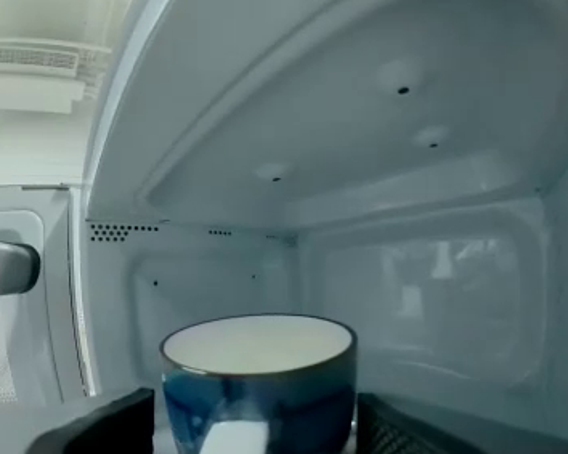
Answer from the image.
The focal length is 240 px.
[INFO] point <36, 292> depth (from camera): 5.0 in
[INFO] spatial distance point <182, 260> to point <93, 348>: 4.6 in
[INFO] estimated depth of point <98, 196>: 5.2 in
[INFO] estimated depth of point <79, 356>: 5.4 in
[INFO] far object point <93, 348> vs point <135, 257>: point <135, 257>
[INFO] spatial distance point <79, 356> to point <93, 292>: 2.3 in
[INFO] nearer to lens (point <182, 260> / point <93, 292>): point <93, 292>
